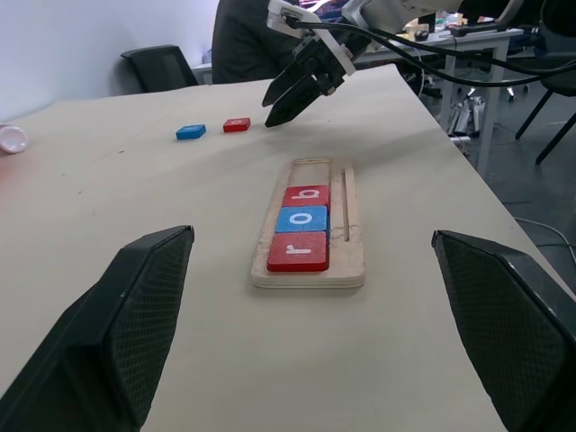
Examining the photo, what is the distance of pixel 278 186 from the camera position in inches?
10.69

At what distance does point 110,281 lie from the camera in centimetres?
6.6

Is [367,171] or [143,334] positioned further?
[367,171]

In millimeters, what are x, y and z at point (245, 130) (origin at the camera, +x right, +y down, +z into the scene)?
(-52, -105, 422)

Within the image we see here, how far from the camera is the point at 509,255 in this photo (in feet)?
0.24

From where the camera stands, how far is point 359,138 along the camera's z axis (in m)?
0.35

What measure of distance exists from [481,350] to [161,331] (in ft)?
0.23

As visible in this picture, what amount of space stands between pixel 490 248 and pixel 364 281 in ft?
0.33

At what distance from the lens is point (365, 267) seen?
18.6 cm

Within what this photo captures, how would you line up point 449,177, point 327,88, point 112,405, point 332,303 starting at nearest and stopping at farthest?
point 112,405
point 332,303
point 449,177
point 327,88

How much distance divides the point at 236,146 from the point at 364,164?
148 millimetres

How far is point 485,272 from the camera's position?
0.08 m

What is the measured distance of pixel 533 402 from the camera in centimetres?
6.2

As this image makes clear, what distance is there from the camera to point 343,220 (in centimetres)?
21.6

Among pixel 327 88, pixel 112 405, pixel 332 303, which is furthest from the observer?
pixel 327 88

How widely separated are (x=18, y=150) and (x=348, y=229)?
487 millimetres

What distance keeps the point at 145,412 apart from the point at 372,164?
0.864ft

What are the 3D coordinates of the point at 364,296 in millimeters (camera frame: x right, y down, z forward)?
(36, 38, 169)

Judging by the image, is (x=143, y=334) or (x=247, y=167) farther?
(x=247, y=167)

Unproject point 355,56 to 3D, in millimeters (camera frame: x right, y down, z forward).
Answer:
(66, -162, 351)

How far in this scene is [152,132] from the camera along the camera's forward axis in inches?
18.83

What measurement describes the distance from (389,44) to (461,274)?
0.30 m

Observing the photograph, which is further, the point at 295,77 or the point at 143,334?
the point at 295,77
